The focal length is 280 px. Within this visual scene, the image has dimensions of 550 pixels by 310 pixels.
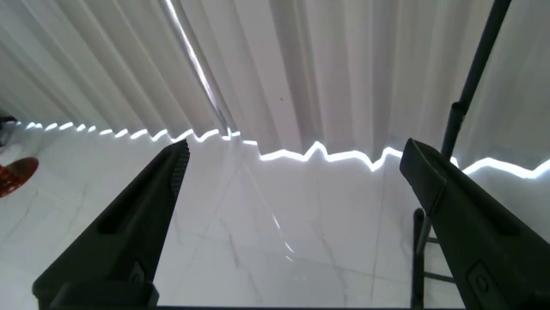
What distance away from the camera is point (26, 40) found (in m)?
1.512

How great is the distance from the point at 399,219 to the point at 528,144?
1.805 feet

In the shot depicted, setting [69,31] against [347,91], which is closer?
[347,91]

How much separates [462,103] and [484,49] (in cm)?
10.8

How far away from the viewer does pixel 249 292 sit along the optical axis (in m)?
1.071

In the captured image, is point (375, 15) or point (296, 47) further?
point (296, 47)

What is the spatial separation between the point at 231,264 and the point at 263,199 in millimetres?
329

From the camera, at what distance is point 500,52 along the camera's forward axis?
0.842 m

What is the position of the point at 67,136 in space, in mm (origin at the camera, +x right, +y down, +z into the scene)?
(-1523, -151, 2046)

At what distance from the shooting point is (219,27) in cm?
108.0

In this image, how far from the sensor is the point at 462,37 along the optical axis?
85.7cm

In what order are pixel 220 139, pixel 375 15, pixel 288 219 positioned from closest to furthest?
pixel 375 15 → pixel 288 219 → pixel 220 139

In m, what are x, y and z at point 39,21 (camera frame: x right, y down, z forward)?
(-1.165, -0.678, 1.372)

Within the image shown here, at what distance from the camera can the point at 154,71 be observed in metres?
1.438

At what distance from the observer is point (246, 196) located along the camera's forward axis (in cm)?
136.8

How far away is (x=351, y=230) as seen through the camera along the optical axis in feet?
3.740

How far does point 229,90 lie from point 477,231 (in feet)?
4.233

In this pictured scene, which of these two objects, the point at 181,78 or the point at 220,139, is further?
the point at 220,139

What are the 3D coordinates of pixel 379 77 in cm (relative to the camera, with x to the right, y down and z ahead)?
(40.5, -30.1, 104.5)

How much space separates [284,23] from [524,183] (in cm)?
112.6

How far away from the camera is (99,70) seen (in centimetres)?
153.2

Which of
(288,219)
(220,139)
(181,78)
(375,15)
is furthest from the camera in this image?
(220,139)

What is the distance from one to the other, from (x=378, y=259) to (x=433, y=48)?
0.767 m
